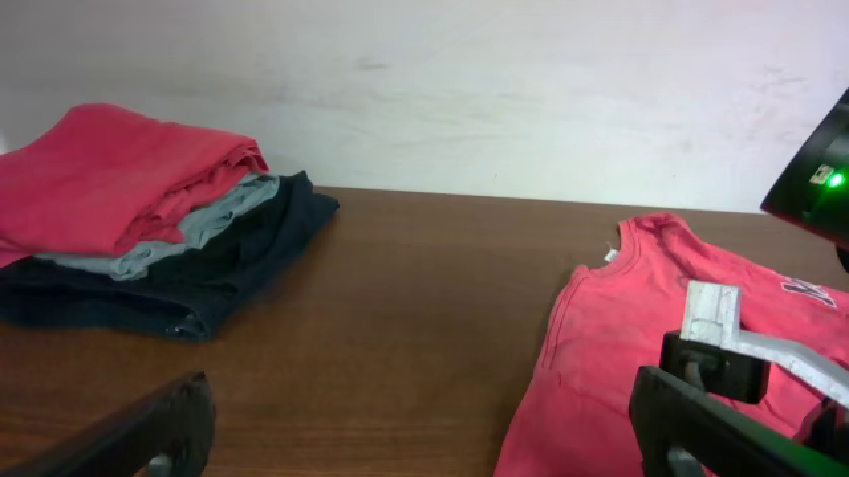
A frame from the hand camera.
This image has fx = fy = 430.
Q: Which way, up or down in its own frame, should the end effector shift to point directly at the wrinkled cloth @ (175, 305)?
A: down
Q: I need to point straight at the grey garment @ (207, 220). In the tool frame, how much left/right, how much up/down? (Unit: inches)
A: 8.0 left; 3.5 down
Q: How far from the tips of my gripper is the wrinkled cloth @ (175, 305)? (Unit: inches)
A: 12.4
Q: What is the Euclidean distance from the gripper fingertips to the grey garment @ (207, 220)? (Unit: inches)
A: 14.5
